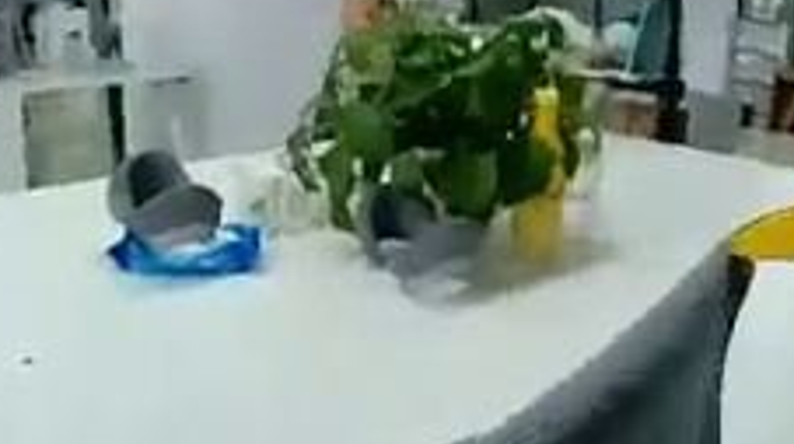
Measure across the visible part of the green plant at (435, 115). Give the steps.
Physical span ~ 36.1 cm
Edge pixels: (299, 126), (585, 104)
Apparent span = sqrt((585 - 299)**2 + (126 - 104)**2) = 287 px
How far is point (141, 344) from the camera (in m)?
0.659
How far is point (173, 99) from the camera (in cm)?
348.7
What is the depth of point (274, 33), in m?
3.584
